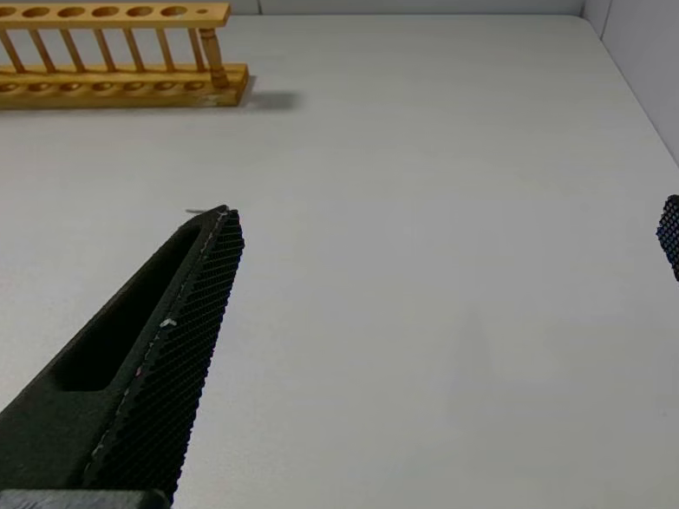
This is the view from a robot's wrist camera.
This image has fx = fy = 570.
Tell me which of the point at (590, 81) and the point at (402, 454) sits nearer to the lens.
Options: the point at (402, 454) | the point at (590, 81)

the point at (402, 454)

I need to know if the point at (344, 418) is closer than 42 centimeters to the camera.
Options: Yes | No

Yes

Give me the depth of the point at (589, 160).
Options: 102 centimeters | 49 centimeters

49 centimeters

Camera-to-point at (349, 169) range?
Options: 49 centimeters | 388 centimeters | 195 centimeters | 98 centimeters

49 centimeters

